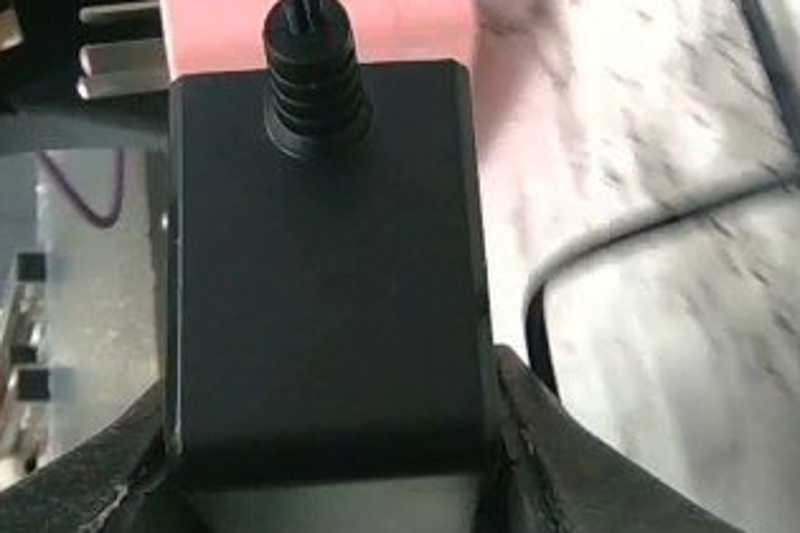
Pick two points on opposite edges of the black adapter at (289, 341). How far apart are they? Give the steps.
True span ≈ 3.0 cm
Edge pixels: (169, 348), (489, 330)
Span in the image = sqrt((489 - 169)^2 + (348 - 330)^2) = 321 px
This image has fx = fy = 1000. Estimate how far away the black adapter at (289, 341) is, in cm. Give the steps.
Depth = focal length * true span / span in the image = 1000 * 3.0 / 321 = 9.3 cm
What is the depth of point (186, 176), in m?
0.099
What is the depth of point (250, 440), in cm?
8.8
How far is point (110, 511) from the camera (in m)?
0.085
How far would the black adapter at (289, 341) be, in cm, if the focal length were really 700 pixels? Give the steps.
Depth = focal length * true span / span in the image = 700 * 3.0 / 321 = 6.5 cm
